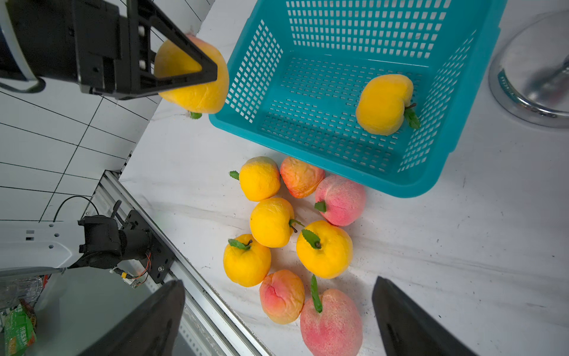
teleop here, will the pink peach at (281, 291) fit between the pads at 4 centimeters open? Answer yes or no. no
